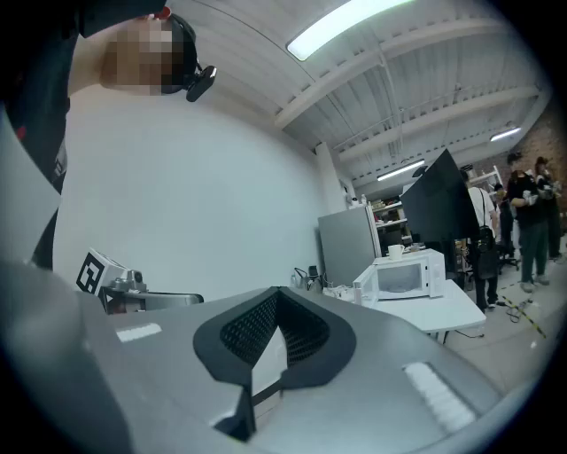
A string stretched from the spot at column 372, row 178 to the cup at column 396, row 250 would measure 3.49 metres.
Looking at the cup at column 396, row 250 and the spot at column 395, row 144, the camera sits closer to the cup at column 396, row 250.
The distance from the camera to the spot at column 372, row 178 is 3.31 metres.
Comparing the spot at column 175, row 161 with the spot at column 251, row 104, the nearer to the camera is the spot at column 175, row 161.
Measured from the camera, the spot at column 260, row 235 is 0.98 metres away.
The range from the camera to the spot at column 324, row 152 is 2.03 metres.
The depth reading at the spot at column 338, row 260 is 1.20 metres.
